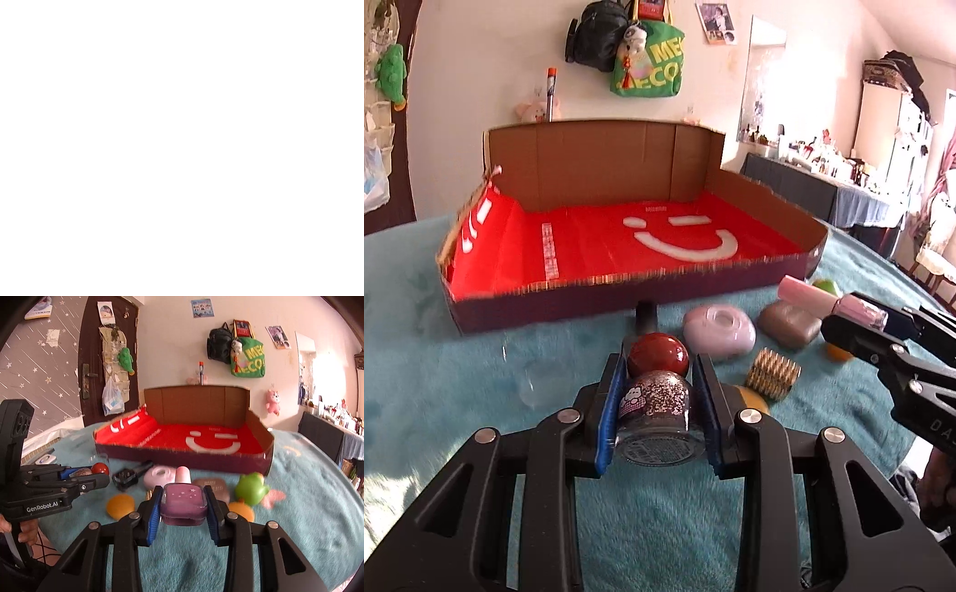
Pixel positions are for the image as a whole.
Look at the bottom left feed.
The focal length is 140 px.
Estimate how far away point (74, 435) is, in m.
0.486
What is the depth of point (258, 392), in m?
1.111
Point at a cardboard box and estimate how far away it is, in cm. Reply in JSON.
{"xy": [259, 428], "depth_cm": 25.3}
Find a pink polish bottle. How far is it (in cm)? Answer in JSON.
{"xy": [183, 503], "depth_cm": 9.5}
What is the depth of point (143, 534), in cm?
6.4
